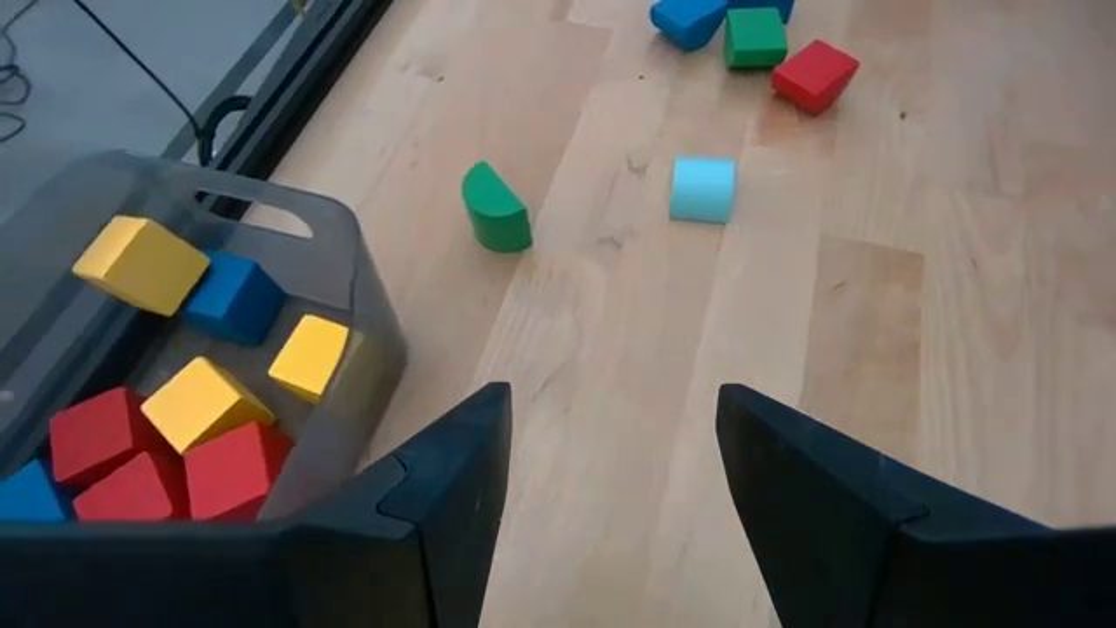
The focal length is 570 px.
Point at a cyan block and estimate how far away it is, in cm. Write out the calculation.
Position in the image: (703, 189)
Opposite edges: (700, 219), (706, 157)
Apparent size = √((706 - 700)² + (219 - 157)²) = 62 px
Real size ≈ 3.1 cm
Distance from the camera = focal length × real size / apparent size = 570 × 3.1 / 62 = 28.5 cm
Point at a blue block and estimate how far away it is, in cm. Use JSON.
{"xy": [234, 304], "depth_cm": 24.9}
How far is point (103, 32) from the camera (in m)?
1.815
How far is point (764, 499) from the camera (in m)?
0.086
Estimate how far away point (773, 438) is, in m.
0.083
